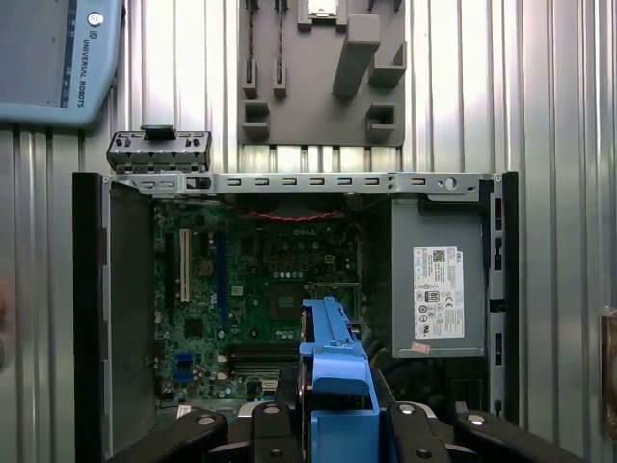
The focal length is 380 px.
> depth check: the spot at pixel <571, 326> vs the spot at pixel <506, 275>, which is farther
The spot at pixel <571, 326>
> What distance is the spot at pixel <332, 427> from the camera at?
0.118 meters
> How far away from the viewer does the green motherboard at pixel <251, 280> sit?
0.459 meters
